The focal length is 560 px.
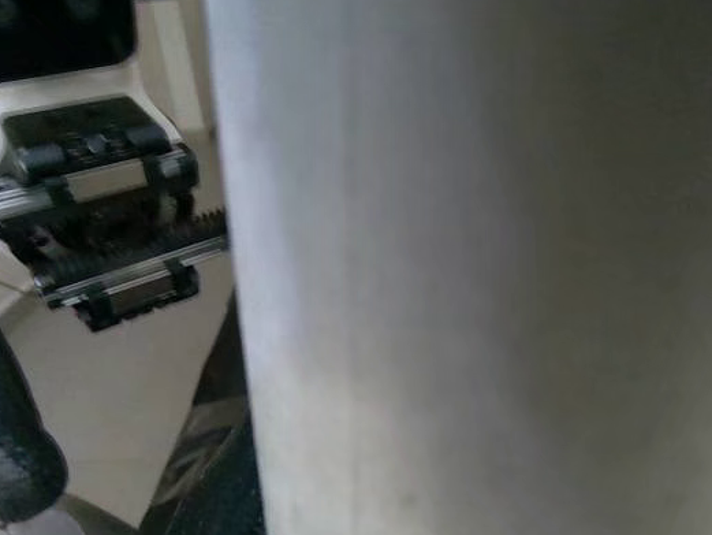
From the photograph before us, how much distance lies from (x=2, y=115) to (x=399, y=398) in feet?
0.429

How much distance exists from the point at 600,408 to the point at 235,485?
0.042 metres

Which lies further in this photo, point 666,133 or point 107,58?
point 107,58

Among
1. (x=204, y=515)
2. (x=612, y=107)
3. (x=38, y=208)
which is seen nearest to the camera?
(x=612, y=107)

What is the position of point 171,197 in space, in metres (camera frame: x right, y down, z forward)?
(-0.048, -0.018, 0.147)

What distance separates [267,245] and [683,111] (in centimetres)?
3.8

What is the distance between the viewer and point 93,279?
14.0 cm

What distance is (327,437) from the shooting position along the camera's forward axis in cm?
5.8

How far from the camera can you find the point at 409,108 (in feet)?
0.151

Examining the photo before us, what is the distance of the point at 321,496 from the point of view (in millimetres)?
60

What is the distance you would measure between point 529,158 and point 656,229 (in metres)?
0.013

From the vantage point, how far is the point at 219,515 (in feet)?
0.210

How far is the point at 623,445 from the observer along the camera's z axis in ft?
0.173

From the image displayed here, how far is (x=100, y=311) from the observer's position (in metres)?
0.143

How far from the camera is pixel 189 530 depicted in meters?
0.063

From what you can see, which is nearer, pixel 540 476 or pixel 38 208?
pixel 540 476

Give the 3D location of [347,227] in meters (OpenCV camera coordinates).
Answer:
(-0.001, -0.004, 0.050)

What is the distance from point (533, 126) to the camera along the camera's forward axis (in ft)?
0.146

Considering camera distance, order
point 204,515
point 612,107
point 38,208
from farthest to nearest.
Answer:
point 38,208 > point 204,515 > point 612,107

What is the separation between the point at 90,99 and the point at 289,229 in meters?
0.118

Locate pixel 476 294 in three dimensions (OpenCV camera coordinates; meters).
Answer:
(0.011, 0.002, 0.049)

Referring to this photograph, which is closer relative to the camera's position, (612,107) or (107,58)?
(612,107)

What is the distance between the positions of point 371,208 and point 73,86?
12.6 centimetres
